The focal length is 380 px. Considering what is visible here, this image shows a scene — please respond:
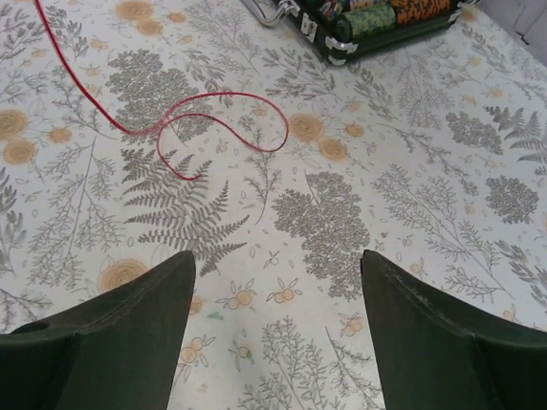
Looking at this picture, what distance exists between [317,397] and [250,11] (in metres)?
0.47

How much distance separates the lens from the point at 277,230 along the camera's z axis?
13.55 inches

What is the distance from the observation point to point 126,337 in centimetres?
8.6

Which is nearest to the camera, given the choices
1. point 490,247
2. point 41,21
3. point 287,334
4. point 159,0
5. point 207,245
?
point 287,334

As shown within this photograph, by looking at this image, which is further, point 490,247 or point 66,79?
point 66,79

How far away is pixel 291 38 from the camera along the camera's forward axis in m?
0.48

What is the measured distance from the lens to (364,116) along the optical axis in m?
0.43

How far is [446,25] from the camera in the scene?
500 millimetres

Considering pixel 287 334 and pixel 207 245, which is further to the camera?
pixel 207 245

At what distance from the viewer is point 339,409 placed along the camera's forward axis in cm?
27.4

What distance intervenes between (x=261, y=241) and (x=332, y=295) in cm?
7.8

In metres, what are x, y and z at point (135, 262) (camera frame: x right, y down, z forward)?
(-0.116, 0.048, 0.317)

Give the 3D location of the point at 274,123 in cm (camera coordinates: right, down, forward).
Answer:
(0.2, -8.8, 40.9)

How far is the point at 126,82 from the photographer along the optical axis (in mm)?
420

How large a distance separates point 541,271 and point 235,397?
0.991ft

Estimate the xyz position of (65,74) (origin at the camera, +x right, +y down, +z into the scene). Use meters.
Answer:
(-0.230, -0.145, 0.419)

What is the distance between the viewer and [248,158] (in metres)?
0.38

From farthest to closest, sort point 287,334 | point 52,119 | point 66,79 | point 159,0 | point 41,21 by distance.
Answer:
point 159,0, point 41,21, point 66,79, point 52,119, point 287,334

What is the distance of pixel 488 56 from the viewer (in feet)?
1.66

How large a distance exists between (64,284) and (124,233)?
61mm

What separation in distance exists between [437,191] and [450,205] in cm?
2.0

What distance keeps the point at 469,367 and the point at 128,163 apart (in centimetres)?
35.6

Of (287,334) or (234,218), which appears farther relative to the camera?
(234,218)
